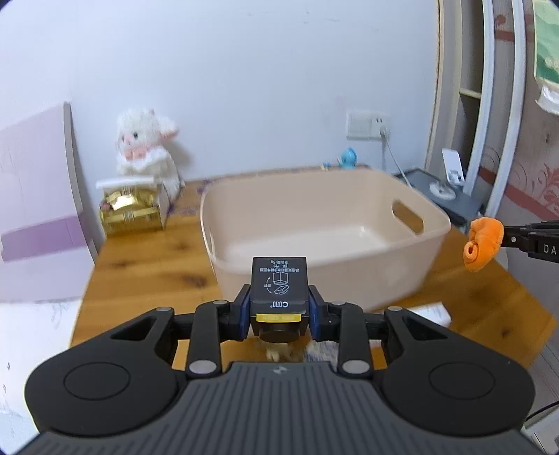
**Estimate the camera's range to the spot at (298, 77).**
625 mm

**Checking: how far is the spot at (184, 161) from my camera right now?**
655 mm

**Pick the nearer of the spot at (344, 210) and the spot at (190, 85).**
The spot at (344, 210)

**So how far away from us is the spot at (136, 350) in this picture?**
61 mm

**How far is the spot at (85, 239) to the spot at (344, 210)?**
635 mm

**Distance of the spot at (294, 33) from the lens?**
549 mm

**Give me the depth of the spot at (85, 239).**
547 mm

